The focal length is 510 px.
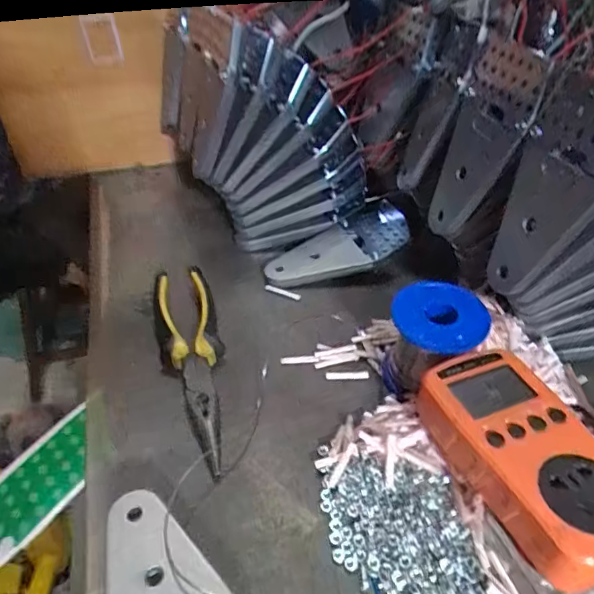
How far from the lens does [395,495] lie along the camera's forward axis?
0.968ft

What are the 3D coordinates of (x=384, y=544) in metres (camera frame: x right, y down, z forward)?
(0.048, 0.136, 0.279)

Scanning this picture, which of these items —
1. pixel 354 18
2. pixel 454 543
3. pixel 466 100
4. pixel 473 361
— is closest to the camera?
pixel 454 543

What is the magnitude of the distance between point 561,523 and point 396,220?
0.313 m

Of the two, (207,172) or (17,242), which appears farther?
(17,242)

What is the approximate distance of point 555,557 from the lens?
0.729 ft

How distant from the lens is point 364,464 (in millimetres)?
311

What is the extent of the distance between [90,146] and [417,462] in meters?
0.618

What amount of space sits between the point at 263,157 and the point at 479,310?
0.701ft

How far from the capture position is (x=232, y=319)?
42.7 centimetres

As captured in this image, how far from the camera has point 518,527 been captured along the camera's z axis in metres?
0.242

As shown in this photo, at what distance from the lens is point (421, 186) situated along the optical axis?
1.358 ft

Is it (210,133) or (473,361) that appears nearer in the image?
(473,361)

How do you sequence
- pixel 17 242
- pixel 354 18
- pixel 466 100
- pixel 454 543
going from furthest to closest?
pixel 17 242 → pixel 354 18 → pixel 466 100 → pixel 454 543

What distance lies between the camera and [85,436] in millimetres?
344

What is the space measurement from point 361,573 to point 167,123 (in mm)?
479

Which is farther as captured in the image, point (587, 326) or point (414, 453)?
point (587, 326)

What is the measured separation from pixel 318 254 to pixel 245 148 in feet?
0.370

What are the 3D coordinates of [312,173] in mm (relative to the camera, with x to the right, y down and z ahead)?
(13, -110, 451)

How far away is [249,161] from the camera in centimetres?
42.2

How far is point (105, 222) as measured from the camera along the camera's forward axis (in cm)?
60.7

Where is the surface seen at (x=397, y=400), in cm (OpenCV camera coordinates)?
(6.9, 7.1, 34.7)

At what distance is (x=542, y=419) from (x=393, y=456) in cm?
8.8
